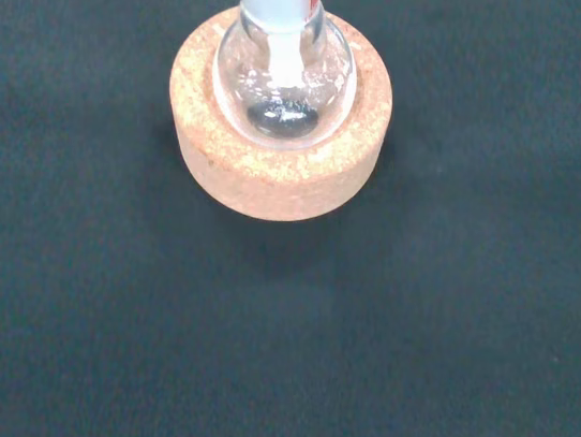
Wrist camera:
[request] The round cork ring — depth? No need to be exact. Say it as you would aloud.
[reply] twenty-one centimetres
